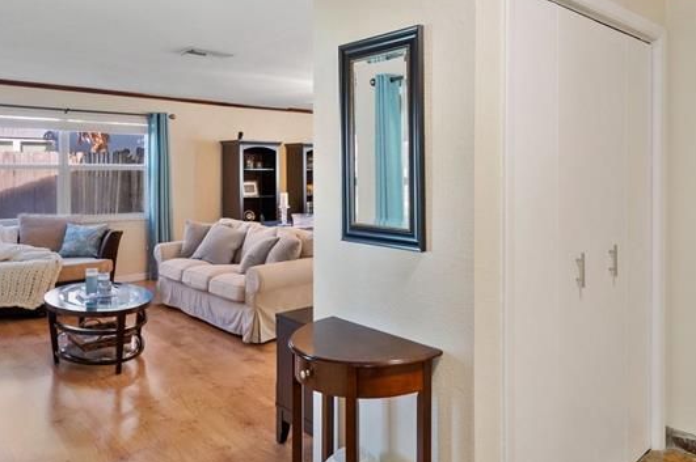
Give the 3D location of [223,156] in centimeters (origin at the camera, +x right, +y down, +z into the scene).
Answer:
(-169, -110, 834)

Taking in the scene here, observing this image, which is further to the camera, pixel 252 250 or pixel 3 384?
pixel 252 250

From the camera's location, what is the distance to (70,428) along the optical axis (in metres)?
3.57

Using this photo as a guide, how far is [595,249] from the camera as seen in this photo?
2287 mm

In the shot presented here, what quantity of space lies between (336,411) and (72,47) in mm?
3889

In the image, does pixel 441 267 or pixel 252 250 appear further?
pixel 252 250

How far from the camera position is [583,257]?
2221 millimetres

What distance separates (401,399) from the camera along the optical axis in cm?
207

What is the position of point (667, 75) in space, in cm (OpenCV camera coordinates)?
(162, -79, 263)

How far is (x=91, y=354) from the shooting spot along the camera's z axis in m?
4.85

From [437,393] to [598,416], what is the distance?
95cm

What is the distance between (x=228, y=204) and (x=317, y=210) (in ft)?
20.2

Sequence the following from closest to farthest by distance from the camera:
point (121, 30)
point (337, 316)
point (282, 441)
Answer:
1. point (337, 316)
2. point (282, 441)
3. point (121, 30)

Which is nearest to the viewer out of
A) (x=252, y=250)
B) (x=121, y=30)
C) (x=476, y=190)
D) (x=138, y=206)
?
(x=476, y=190)

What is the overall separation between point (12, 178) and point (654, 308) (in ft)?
23.1

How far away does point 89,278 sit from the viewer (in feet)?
16.0

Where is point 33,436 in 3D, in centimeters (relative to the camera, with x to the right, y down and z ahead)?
(-163, 106, 350)

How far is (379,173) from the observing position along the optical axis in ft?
6.70

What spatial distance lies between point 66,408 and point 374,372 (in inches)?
108

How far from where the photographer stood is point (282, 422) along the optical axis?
126 inches

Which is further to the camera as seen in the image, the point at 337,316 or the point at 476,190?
the point at 337,316

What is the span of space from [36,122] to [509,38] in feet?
22.4

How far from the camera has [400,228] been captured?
1980 mm
